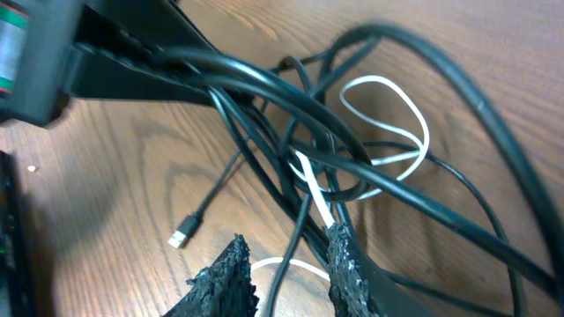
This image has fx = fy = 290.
Operator: So how far away from us is point (563, 183) in this picture? Tell me briefly.
Robot: 20.9 centimetres.
Operator: What distance separates point (44, 120) from the camera? Tell me briefly.
Robot: Depth: 10.6 centimetres.
Operator: Estimate how far point (292, 42) lies from point (470, 56) in the physical scene. Tell me briefly.
Robot: I get 21.0 centimetres.
Operator: Looking at this photo, what's the depth of point (127, 82)? Tell me briefly.
Robot: 11.1 centimetres.
Operator: Hey, which is nearer the camera, point (470, 56) or point (292, 42)? Tell me briefly.
Robot: It looks like point (470, 56) is nearer.
Operator: What's the z-distance of point (52, 200) from the camera? Tell me briefly.
Robot: Looks like 33.7 centimetres.
